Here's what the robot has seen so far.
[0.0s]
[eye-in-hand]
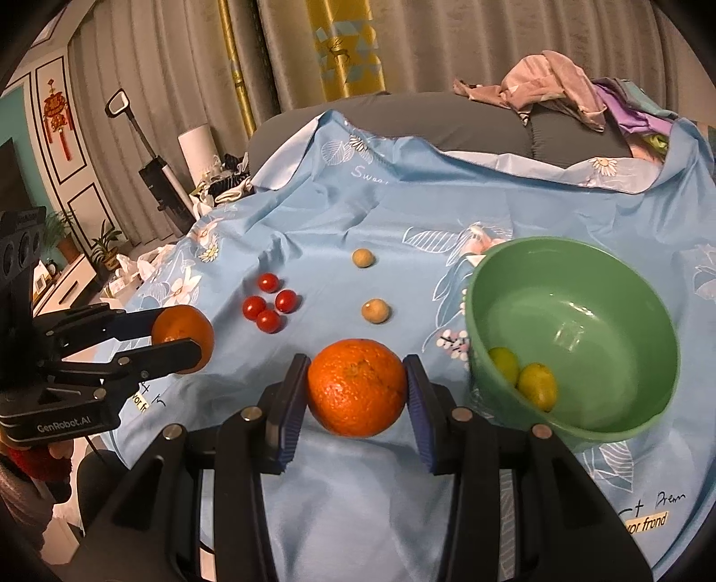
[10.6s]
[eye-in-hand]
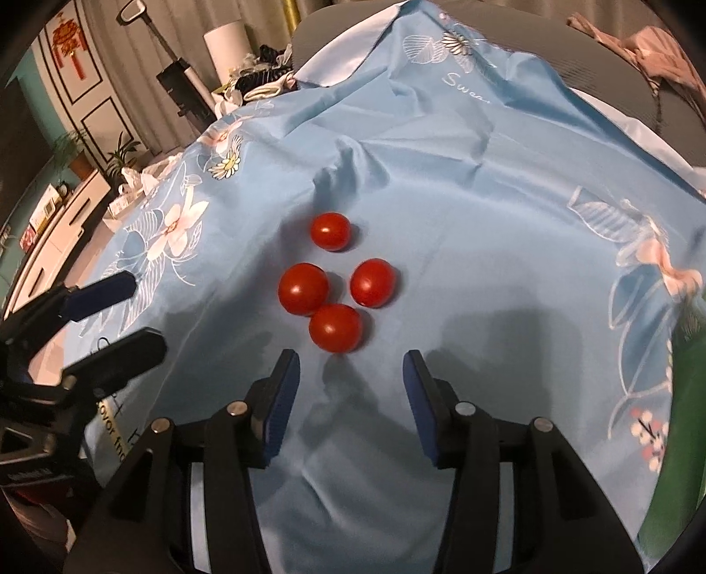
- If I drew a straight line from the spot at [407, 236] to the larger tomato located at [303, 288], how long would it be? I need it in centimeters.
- approx. 8.5 centimetres
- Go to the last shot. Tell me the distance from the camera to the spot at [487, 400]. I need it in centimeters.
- approx. 12.3 centimetres
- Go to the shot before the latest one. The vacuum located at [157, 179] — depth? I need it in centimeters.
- approx. 104.9 centimetres
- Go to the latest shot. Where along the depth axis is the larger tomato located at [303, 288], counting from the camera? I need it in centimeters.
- approx. 15.2 centimetres
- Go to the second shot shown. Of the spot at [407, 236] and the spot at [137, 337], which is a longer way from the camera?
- the spot at [407, 236]
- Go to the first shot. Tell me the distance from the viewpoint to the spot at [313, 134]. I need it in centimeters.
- approx. 59.3 centimetres
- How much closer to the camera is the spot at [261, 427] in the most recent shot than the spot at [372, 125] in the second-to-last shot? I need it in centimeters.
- 47.8 centimetres
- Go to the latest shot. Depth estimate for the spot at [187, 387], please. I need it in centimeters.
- approx. 12.8 centimetres
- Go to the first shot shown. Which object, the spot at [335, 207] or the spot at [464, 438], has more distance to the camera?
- the spot at [335, 207]
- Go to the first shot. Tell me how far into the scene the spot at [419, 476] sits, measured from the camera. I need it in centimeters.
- approx. 14.0 centimetres
